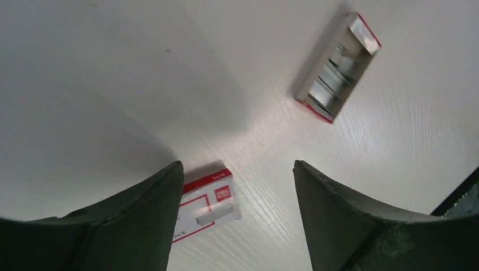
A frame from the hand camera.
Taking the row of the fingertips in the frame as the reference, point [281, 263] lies below it.
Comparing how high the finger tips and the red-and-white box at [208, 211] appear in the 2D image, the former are higher.
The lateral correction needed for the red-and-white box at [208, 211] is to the left.
